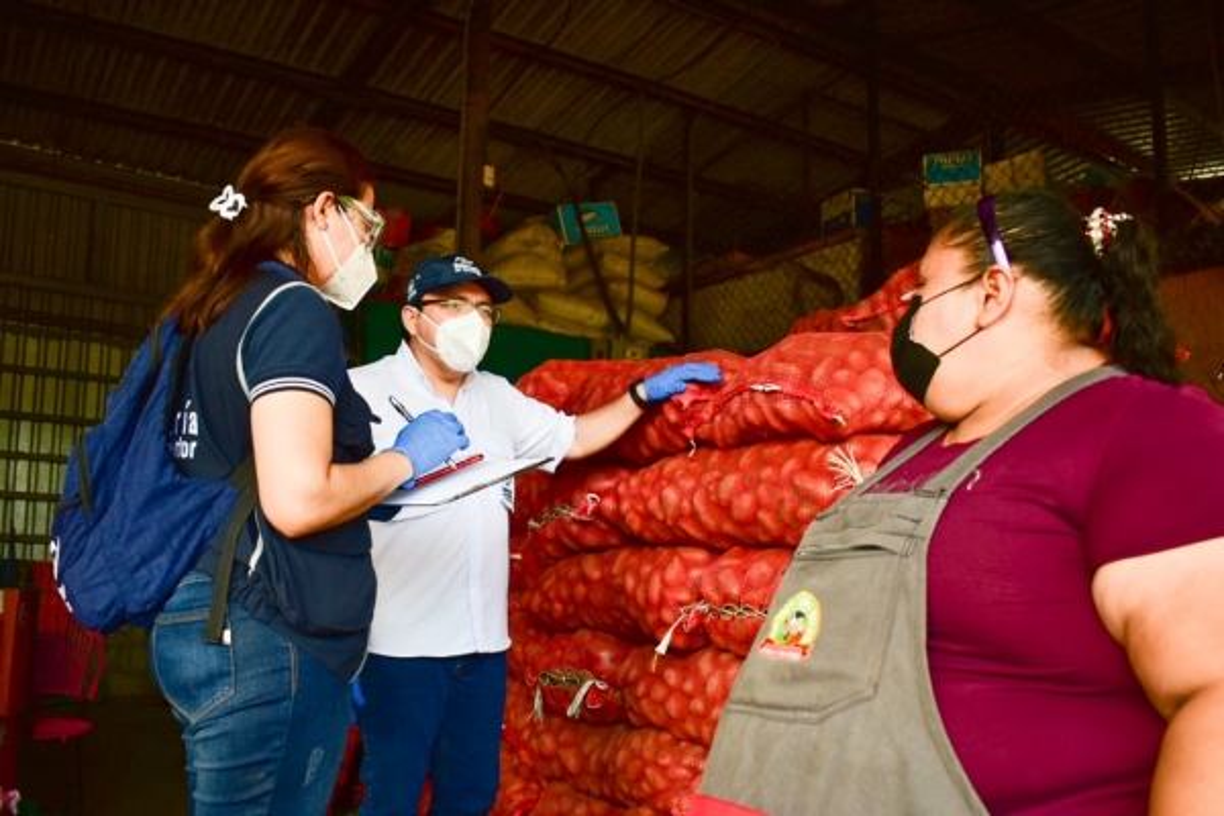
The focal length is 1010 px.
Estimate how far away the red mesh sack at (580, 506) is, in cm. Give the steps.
Opposite edges: (517, 527), (620, 528)
Actual size ≈ 27.8 cm
Size in the image = sqrt((620 - 517)^2 + (528 - 527)^2) = 103 px
Distance from the camera = focal length * actual size / size in the image = 1010 * 27.8 / 103 = 272.6 cm
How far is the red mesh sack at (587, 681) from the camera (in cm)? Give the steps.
Opposite edges: (527, 676), (620, 676)
Actual size ≈ 24.1 cm
Size in the image = 620 - 527 = 93 px
Distance from the camera = focal length * actual size / size in the image = 1010 * 24.1 / 93 = 261.7 cm
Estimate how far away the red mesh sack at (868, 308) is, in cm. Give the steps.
Opposite edges: (790, 332), (918, 268)
Actual size ≈ 37.1 cm
Size in the image = sqrt((918 - 790)^2 + (332 - 268)^2) = 143 px
Distance from the camera = focal length * actual size / size in the image = 1010 * 37.1 / 143 = 262.0 cm
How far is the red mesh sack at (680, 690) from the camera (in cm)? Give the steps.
Opposite edges: (620, 670), (725, 702)
Actual size ≈ 24.6 cm
Size in the image = sqrt((725 - 620)^2 + (702 - 670)^2) = 110 px
Distance from the camera = focal length * actual size / size in the image = 1010 * 24.6 / 110 = 225.9 cm
